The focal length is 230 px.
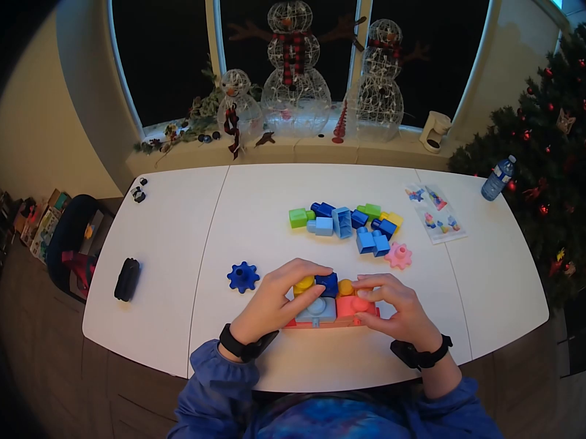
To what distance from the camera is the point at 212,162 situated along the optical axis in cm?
126.7

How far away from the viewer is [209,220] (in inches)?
21.60

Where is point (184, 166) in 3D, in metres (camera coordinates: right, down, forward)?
(-0.690, -0.333, 1.275)

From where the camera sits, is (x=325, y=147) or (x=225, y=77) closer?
(x=225, y=77)

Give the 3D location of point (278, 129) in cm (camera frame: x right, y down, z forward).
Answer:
(-10.2, -56.3, 133.6)

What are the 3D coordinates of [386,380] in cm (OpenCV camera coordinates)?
(16.4, 30.2, 31.3)

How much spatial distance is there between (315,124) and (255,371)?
1.29 metres

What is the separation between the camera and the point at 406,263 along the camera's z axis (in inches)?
17.61

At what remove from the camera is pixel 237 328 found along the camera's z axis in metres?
0.28

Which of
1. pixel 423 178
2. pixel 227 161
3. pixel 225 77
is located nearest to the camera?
pixel 423 178

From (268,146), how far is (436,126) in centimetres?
109.4

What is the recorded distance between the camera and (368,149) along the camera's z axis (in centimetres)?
129.0

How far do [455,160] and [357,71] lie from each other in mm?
778

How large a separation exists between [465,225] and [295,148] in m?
1.06

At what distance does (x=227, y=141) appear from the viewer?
1.33 metres

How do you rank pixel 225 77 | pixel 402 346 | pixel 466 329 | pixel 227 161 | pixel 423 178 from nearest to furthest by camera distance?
pixel 402 346
pixel 466 329
pixel 423 178
pixel 225 77
pixel 227 161

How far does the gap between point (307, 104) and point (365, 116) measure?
1.153 feet

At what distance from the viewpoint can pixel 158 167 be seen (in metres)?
1.27

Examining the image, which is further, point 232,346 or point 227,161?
point 227,161

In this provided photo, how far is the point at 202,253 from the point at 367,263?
0.38 meters

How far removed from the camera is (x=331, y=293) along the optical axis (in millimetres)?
304

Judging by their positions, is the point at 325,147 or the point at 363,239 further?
the point at 325,147

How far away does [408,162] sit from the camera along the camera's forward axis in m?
1.32
